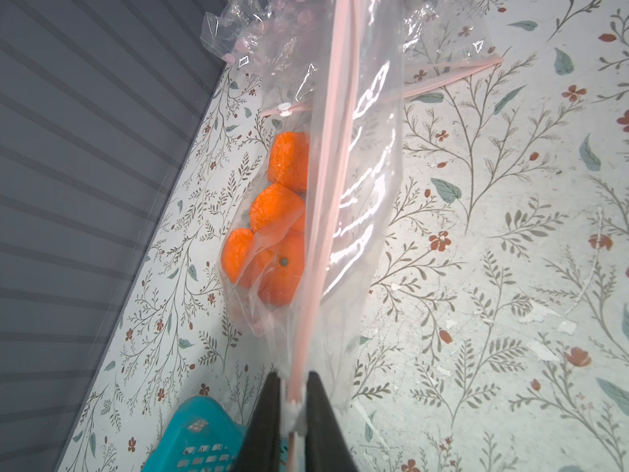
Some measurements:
Between the point at x=172, y=225 and the point at x=418, y=256, how far is it?
1) 27.3 in
2) 15.7 in
2) 15.7 in
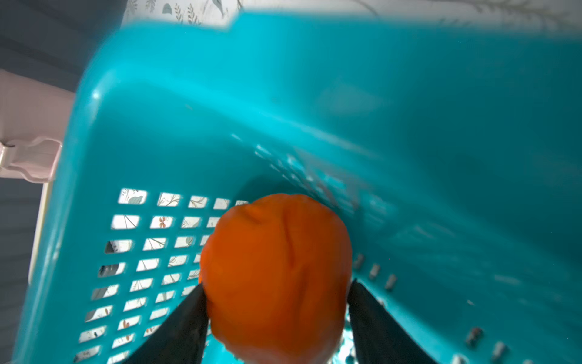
Between the orange @ x=277, y=252 and the point at x=83, y=227, how far is it?
1) 2.9 in
2) 5.8 in
3) 1.4 in
1) 2.9 in
